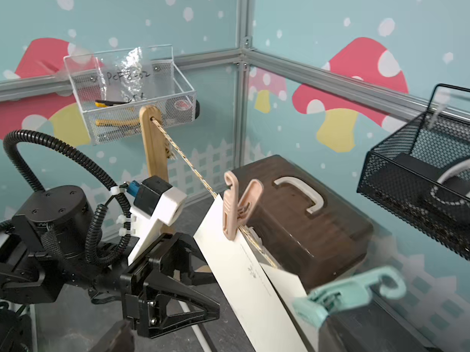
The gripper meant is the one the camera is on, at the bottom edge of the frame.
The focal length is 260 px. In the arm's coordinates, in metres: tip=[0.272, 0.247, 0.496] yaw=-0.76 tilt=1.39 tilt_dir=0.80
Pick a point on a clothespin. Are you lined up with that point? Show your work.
Clothespin: at (236, 209)
Spot straight below the gripper: below the image
Offset right in the image: about 0.012 m
Offset up in the image: about 0.108 m
Image right, in the arm's axes = (cos(yaw), sin(yaw)) = (cos(-0.76), sin(-0.76)) = (0.725, -0.689)
Image up, in the arm's axes = (-sin(yaw), cos(yaw)) = (0.689, 0.725)
Move = offset right * image right + offset up * image up = 0.012 * (0.725, -0.689) + 0.108 * (0.689, 0.725) = (0.083, 0.070) m
Target = tip + move = (0.272, 0.247) + (0.083, 0.070) = (0.355, 0.317) m
Length of the move = sqrt(0.083^2 + 0.070^2) = 0.109 m
Lined up (within 0.02 m)? 0.109 >= 0.02, so no
